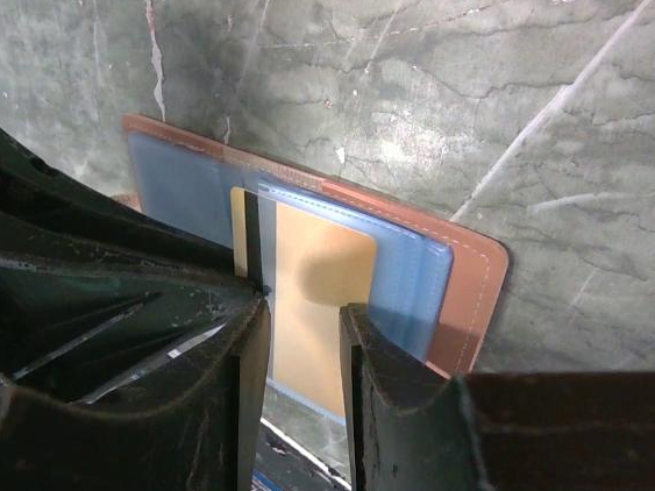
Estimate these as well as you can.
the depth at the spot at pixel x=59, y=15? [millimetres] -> around 191 mm
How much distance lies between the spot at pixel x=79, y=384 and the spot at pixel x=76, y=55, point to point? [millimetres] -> around 140 mm
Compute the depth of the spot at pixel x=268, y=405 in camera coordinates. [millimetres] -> around 235 mm
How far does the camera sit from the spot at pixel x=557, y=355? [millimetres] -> around 120 mm
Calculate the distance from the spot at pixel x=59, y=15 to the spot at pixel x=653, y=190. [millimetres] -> around 221 mm
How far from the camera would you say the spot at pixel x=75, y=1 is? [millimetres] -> around 180 mm
